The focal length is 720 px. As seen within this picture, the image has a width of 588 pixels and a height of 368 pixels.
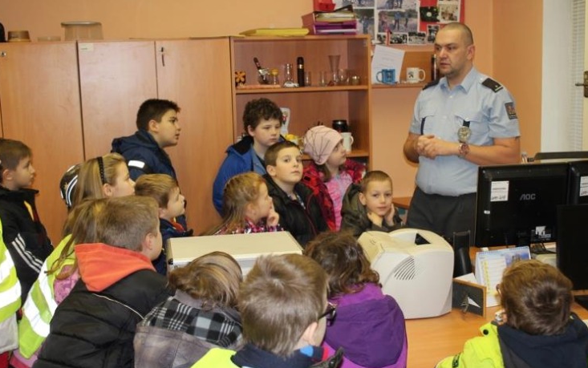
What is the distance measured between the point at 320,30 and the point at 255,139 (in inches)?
39.3

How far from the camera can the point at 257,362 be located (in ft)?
5.14

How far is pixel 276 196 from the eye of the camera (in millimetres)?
3777

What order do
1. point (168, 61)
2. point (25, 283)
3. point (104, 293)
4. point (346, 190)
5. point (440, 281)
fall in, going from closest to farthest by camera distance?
point (104, 293) → point (440, 281) → point (25, 283) → point (346, 190) → point (168, 61)

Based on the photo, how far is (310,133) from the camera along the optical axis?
14.6 feet

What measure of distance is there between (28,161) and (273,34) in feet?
6.08

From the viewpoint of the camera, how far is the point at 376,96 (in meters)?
5.57

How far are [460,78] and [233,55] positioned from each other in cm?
169

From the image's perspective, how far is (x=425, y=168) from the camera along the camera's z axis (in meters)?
3.93

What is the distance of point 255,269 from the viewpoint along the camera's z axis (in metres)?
1.70

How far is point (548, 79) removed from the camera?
505cm

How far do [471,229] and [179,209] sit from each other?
1.54 metres

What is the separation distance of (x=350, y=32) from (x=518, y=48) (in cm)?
131

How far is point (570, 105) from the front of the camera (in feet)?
16.6

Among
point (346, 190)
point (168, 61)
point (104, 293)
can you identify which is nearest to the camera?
point (104, 293)

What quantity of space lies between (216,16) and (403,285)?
125 inches

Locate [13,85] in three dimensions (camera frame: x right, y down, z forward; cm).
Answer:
(-181, -64, 464)

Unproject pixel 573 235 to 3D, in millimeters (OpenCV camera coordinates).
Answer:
(1056, 194, 2717)

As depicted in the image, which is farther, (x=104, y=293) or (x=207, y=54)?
(x=207, y=54)

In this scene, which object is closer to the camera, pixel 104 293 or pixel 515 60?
pixel 104 293

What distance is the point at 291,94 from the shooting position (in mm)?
5402

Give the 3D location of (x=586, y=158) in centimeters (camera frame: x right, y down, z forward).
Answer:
(130, -11, 321)

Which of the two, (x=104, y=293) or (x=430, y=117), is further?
(x=430, y=117)
